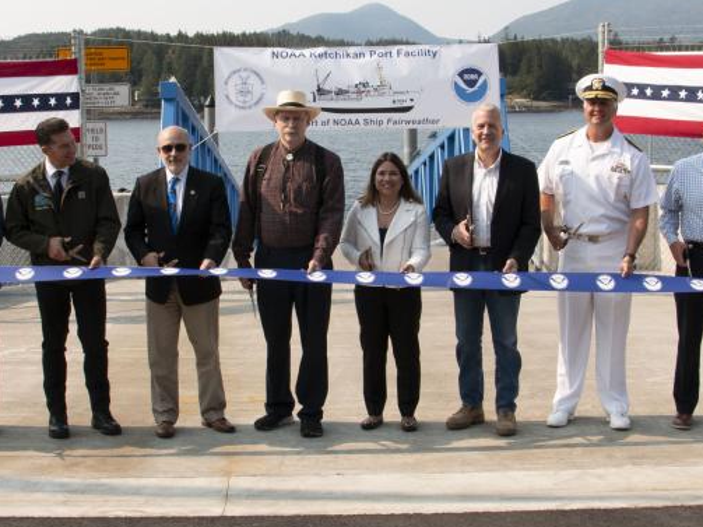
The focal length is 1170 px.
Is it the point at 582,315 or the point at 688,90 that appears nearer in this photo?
the point at 582,315

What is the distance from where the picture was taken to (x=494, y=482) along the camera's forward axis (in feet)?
19.3

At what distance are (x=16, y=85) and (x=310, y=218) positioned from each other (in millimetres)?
6839

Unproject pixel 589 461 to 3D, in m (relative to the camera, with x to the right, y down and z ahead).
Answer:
(1.25, 1.04, 6.24)

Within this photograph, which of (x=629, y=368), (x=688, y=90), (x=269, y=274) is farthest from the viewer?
(x=688, y=90)

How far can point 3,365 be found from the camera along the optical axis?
884cm

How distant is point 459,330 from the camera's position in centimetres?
684

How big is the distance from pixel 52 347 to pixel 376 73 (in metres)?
7.20

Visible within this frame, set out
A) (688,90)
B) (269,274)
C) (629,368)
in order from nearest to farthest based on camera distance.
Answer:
(269,274)
(629,368)
(688,90)

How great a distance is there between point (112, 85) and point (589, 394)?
703cm

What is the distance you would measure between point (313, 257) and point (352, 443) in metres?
1.07

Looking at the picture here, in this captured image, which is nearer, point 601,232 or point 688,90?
point 601,232

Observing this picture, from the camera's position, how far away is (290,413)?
697 centimetres

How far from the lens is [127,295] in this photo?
498 inches

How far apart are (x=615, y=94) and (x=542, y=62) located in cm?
1596

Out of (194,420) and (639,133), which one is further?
(639,133)

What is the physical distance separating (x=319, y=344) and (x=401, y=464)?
3.07 ft

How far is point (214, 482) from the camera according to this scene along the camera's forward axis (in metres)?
5.86

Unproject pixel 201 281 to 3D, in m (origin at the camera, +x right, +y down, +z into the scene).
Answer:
(-0.86, 0.10, 6.71)

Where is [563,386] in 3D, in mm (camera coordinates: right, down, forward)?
(1243, 718, 6917)

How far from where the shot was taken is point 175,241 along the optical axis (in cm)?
672

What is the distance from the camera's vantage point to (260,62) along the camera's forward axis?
12931 millimetres

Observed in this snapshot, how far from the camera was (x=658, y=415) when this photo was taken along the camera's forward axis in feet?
23.7
